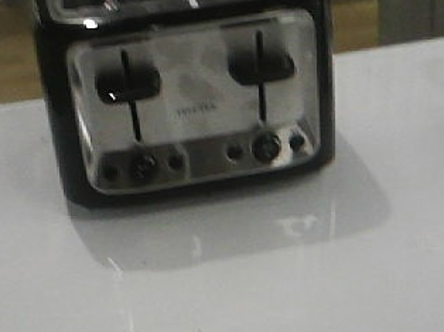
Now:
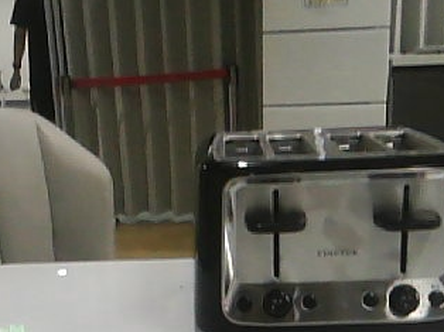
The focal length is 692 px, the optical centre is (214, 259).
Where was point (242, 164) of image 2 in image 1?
[82, 23]
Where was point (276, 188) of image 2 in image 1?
[123, 49]
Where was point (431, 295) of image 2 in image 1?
[292, 141]
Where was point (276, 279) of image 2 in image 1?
[138, 143]
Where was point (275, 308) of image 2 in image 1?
[141, 174]
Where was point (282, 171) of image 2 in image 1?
[127, 30]
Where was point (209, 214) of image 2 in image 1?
[56, 85]
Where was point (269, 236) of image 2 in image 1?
[124, 104]
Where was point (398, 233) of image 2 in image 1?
[254, 86]
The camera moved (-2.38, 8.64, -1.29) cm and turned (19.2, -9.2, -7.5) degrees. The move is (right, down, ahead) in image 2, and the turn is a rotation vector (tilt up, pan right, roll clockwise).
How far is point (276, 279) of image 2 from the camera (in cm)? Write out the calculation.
Match in image 1: (138, 143)
Lens distortion: small
With the camera's turn undone = (138, 143) rotated by (-19.2, 9.2, 7.5) degrees = (251, 375)
Shift in y = 375 − 279 = 96 px
Pixels from centre = 375 − 259 = 116 px
Depth = (focal length × move down − pixels from centre × move ahead) ÷ shift = (692 × 8.64 − 116 × (-1.29)) ÷ 96 = (5978.88 − (-149.64)) ÷ 96 = 6128.52 ÷ 96 = 63.8 cm
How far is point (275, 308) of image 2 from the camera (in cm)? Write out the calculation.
Match in image 1: (141, 174)
Lens distortion: small
With the camera's turn undone = (141, 174) rotated by (-19.2, 9.2, 7.5) degrees = (249, 407)
Shift in y = 407 − 308 = 99 px
Pixels from centre = 407 − 259 = 148 px
Depth = (focal length × move down − pixels from centre × move ahead) ÷ shift = (692 × 8.64 − 148 × (-1.29)) ÷ 99 = (5978.88 − (-190.92)) ÷ 99 = 6169.8 ÷ 99 = 62.3 cm
